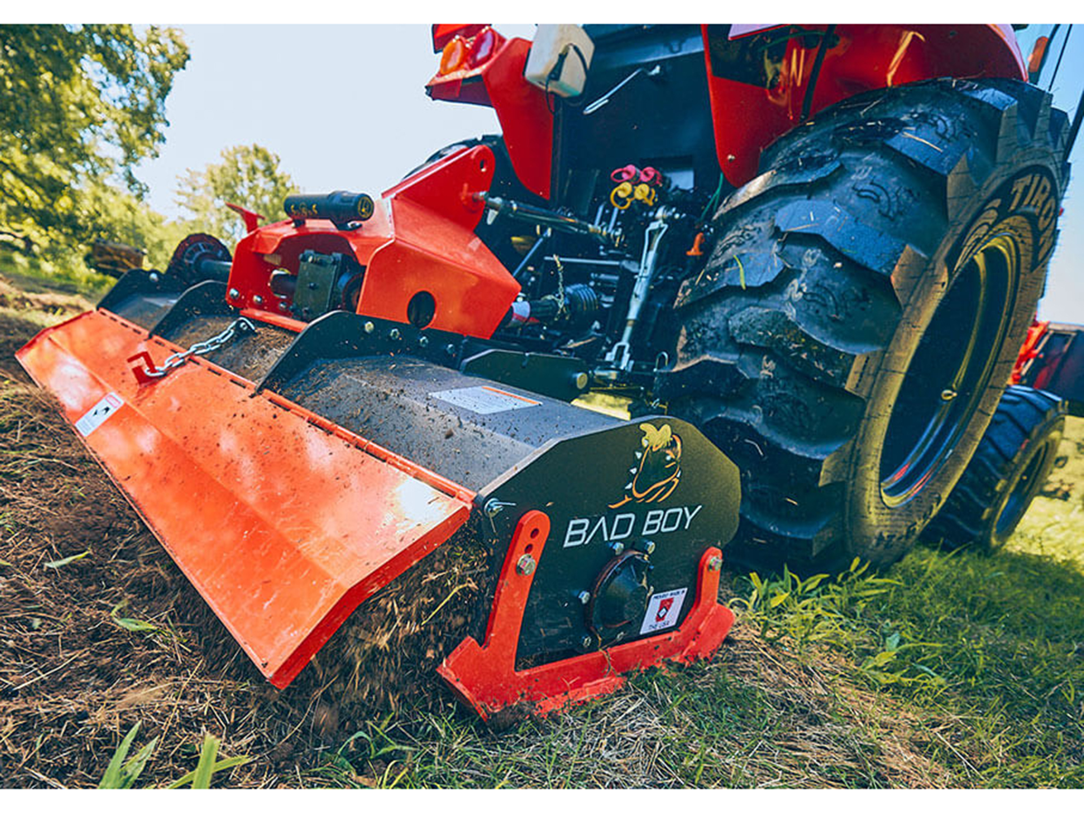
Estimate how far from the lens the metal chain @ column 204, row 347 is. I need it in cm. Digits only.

218

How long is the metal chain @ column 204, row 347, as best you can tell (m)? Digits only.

0.35

